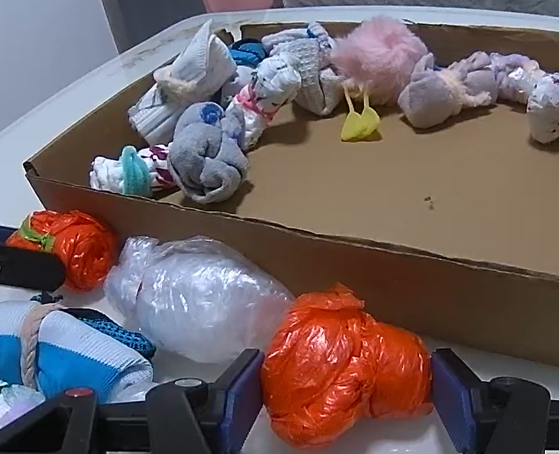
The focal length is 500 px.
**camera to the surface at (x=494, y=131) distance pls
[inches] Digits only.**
10.6

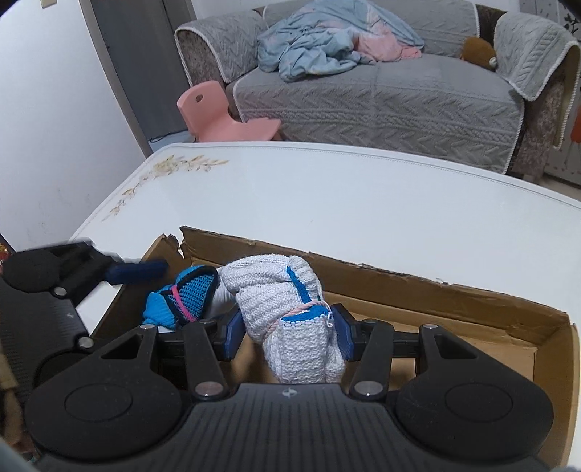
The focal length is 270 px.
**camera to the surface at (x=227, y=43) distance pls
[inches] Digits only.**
36.8

